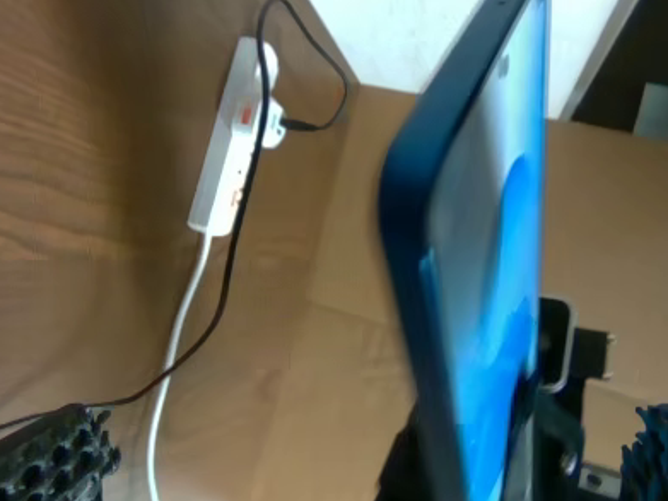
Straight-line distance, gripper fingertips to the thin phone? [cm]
5.0 cm
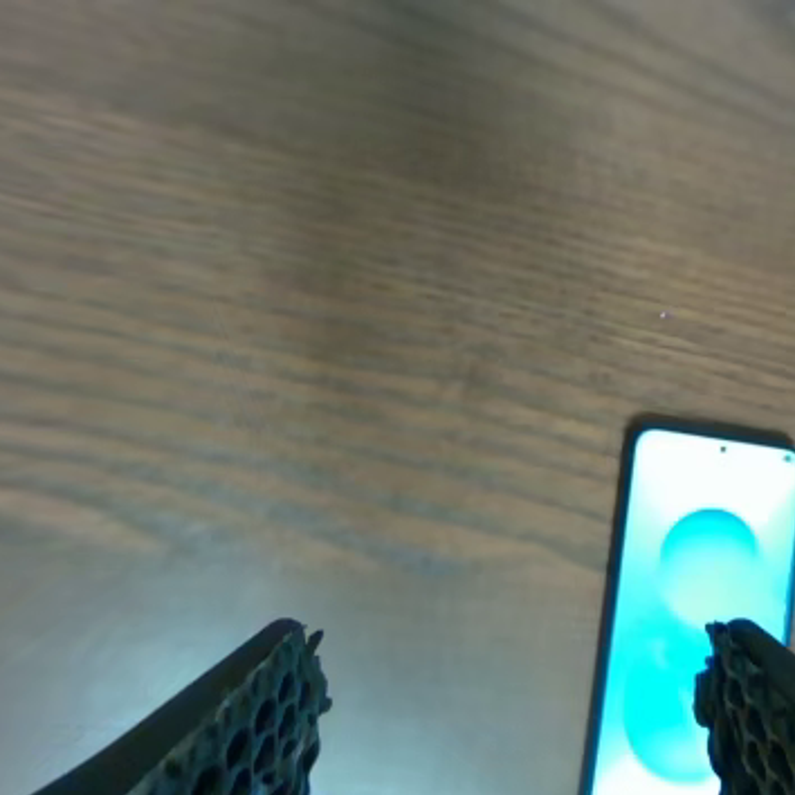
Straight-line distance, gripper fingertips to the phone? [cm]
19.7 cm
